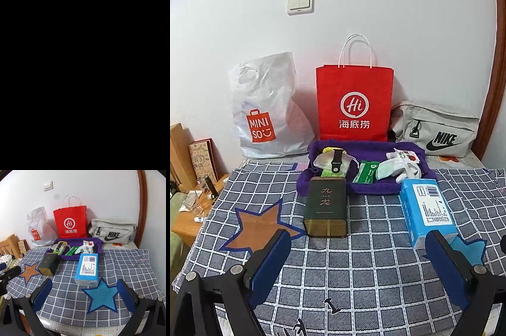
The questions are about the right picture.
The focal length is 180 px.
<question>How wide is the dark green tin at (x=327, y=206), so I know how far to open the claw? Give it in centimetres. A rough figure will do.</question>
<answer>8 centimetres</answer>
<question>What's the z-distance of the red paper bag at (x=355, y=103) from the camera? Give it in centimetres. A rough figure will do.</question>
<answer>51 centimetres</answer>
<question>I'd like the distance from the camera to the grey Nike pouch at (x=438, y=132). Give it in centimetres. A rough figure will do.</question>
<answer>56 centimetres</answer>
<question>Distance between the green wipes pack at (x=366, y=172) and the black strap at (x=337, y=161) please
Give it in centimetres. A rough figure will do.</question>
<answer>9 centimetres</answer>
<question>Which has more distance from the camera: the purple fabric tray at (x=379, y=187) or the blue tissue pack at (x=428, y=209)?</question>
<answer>The purple fabric tray</answer>
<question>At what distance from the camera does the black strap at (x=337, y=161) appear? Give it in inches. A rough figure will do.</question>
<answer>18 inches</answer>
